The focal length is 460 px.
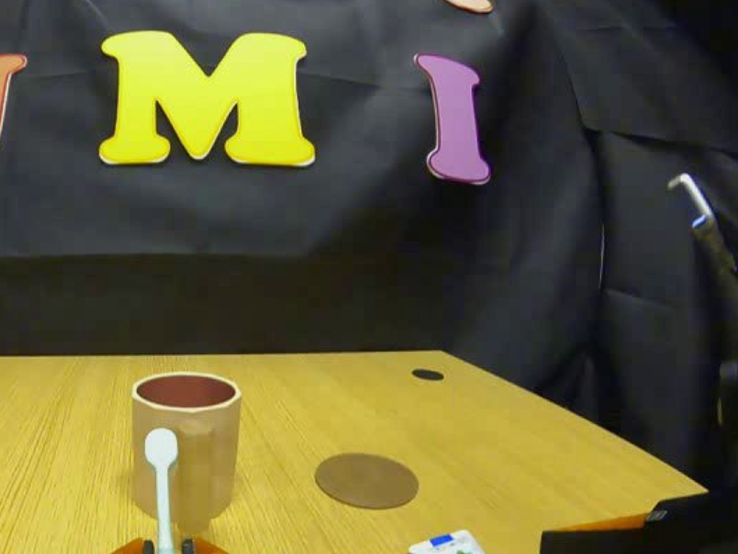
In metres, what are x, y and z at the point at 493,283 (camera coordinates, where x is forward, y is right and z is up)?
(0.842, 0.242, -0.004)

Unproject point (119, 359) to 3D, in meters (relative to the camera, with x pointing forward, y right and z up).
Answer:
(0.546, -0.350, -0.128)

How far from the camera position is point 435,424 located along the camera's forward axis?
451mm

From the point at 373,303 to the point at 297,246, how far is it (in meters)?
0.168

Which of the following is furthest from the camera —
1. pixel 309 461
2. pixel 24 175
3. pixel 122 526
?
pixel 24 175

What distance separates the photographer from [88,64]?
0.525 m

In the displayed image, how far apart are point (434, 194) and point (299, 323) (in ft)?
1.155

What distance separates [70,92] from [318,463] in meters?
0.653

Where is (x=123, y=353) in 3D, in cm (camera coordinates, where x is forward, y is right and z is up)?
(57.3, -35.8, -12.4)

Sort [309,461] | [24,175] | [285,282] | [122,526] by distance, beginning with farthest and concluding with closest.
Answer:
[285,282] > [24,175] > [309,461] > [122,526]

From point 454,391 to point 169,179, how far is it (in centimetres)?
51.5

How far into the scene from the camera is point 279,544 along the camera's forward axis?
219 millimetres

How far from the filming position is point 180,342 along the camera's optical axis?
615 millimetres

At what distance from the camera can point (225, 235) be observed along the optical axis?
635 millimetres

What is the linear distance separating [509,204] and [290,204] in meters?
0.430

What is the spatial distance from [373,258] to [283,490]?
515 mm

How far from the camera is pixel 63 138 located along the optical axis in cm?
51.4

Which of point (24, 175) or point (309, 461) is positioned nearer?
point (309, 461)

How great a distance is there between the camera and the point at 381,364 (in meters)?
0.671

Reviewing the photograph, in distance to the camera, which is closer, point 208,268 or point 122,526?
point 122,526

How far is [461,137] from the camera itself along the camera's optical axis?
0.804m

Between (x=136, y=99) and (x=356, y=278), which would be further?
(x=356, y=278)

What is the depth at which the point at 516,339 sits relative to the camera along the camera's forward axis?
874mm
